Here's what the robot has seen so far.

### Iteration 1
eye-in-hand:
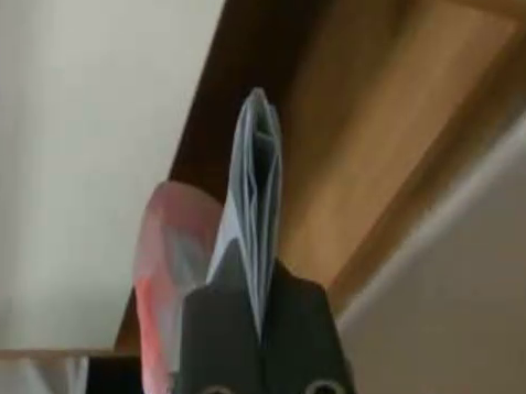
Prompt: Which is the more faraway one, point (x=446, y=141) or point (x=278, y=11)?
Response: point (x=278, y=11)

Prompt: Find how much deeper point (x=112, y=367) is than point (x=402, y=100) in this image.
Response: 11.2 cm

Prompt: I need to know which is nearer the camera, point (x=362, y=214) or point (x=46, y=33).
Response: point (x=46, y=33)


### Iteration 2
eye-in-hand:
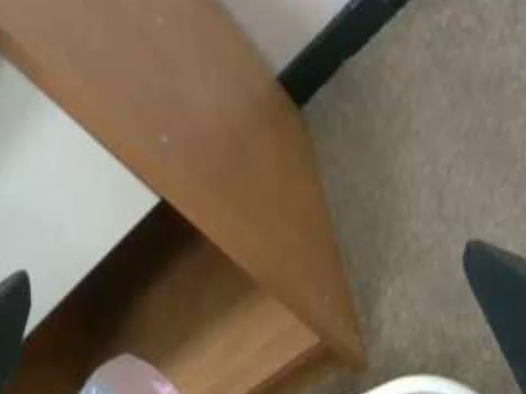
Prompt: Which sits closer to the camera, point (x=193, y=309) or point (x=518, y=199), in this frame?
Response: point (x=518, y=199)

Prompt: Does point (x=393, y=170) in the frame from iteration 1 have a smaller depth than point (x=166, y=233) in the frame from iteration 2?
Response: yes

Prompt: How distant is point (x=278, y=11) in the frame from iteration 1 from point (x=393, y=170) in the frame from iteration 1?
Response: 25.3 cm

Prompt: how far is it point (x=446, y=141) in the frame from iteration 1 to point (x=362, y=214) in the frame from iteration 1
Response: 9.8 cm

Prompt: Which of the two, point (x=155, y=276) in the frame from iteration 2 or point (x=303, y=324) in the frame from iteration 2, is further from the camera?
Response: point (x=155, y=276) in the frame from iteration 2

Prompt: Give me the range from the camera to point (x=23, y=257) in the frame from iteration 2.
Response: 38.2 cm

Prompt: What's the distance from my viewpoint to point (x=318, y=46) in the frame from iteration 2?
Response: 72.5 cm

